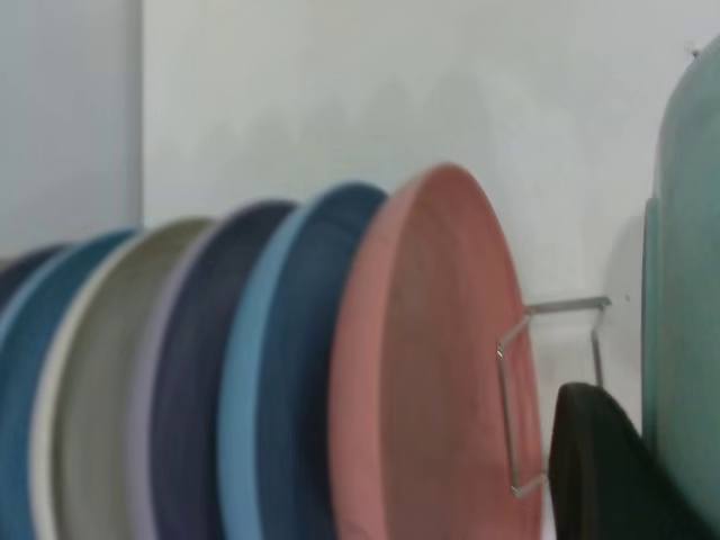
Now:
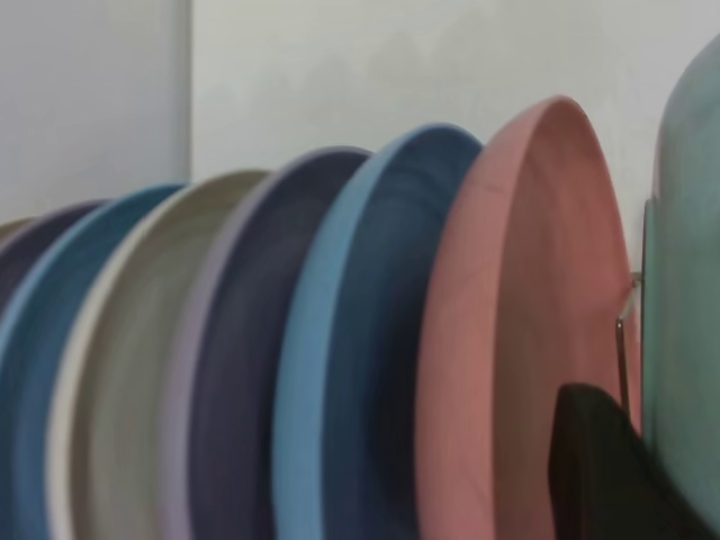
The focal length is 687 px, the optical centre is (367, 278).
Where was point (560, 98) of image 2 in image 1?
[445, 164]
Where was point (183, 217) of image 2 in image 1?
[139, 260]
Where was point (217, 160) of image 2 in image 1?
[167, 204]
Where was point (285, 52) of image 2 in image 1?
[229, 108]
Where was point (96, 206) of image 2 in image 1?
[60, 249]
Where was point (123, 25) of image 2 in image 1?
[79, 80]
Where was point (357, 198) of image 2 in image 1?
[281, 246]
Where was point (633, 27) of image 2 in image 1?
[526, 95]
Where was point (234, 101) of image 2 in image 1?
[183, 151]
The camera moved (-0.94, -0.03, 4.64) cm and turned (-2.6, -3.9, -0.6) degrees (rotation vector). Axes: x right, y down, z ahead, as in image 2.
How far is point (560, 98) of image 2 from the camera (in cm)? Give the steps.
Match in image 1: (445, 164)
Lens distortion: small
Corrected for the turn = (445, 164) rotated by (2.6, 3.9, 0.6) degrees = (495, 131)
Disparity in x = 495 - 560 = -65 px
Pixels from centre = 495 - 367 = 128 px
Depth = (focal length · move right - pixels from centre · move ahead) / disparity = (687 · (-0.94) - 128 · 4.64) / (-65) = (-645.78 - 593.92) / (-65) = -1239.7 / (-65) = 19.1 cm
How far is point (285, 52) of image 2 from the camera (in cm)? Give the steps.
Match in image 1: (229, 108)
Lens distortion: small
Corrected for the turn = (229, 108) rotated by (2.6, 3.9, 0.6) degrees = (278, 75)
Disparity in y = 75 - 52 = 23 px
Pixels from centre = 75 - 278 = -203 px
Depth = (focal length · move down - pixels from centre · move ahead) / disparity = (687 · (-0.03) - (-203) · 4.64) / 23 = (-20.61 - (-941.92)) / 23 = 921.31 / 23 = 40.1 cm
